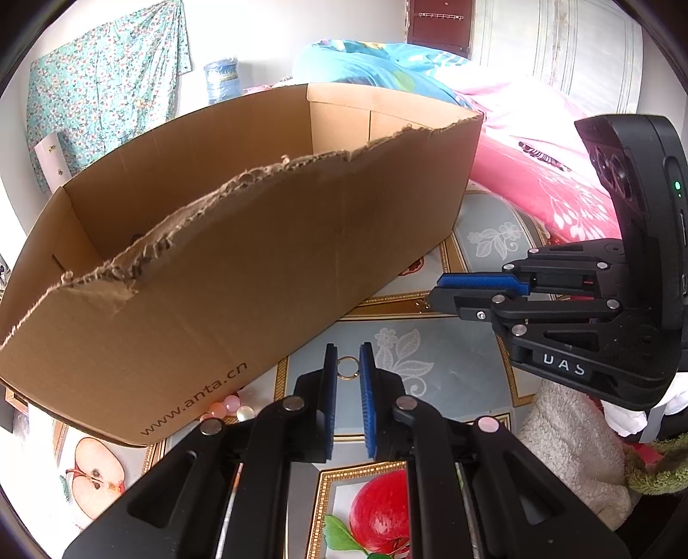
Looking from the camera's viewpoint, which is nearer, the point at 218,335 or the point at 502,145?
the point at 218,335

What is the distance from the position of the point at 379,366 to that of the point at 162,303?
119 mm

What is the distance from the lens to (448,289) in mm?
144

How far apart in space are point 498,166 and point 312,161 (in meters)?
0.329

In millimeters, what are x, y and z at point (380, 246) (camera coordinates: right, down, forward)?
(20, -24, 146)

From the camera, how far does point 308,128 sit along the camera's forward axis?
282 mm

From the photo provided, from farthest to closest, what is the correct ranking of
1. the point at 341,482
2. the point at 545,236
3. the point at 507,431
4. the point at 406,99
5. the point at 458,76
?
the point at 458,76 → the point at 545,236 → the point at 406,99 → the point at 341,482 → the point at 507,431

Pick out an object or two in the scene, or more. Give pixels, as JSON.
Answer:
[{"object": "gold ring", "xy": [347, 368]}]

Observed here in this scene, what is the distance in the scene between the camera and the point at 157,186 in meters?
0.203

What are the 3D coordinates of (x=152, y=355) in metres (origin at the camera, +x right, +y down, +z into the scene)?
(-0.071, 0.024, 0.077)

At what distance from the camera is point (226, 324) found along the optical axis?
0.098 metres

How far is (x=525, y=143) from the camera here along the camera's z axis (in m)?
0.371

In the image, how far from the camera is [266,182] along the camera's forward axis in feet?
0.234

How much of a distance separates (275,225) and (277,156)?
0.248 m

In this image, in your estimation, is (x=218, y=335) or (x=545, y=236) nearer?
(x=218, y=335)

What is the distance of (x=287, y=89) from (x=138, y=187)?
7.59 inches

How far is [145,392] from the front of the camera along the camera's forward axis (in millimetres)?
83

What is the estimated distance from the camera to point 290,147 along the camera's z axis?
0.287 metres
